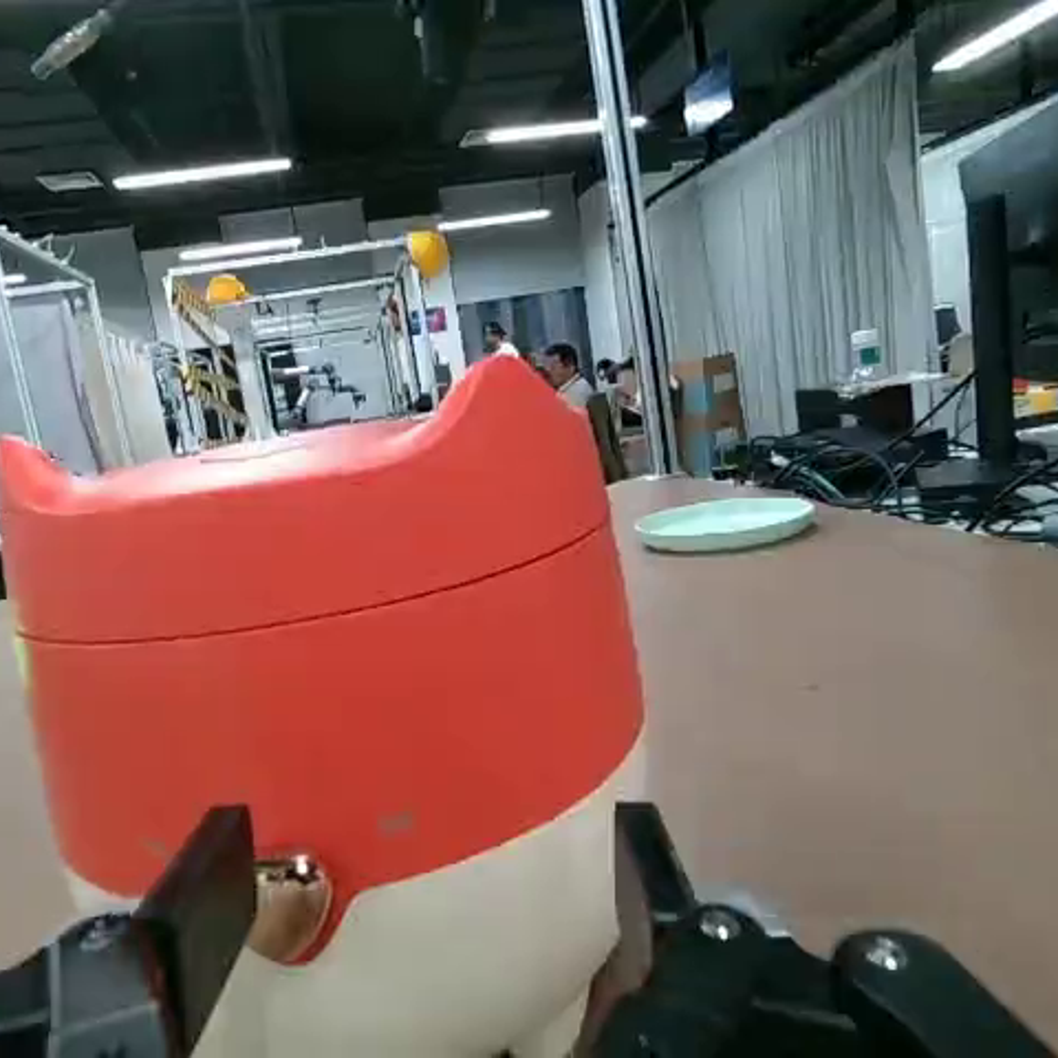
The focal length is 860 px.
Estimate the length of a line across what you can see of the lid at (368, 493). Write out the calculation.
True span ≈ 14.8 cm
Edges: (5, 553), (596, 456)
Span in the image = √((596 − 5)² + (553 − 456)²) = 599 px
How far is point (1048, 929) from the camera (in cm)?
25.9
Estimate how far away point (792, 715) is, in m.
0.438
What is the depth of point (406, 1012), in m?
0.197
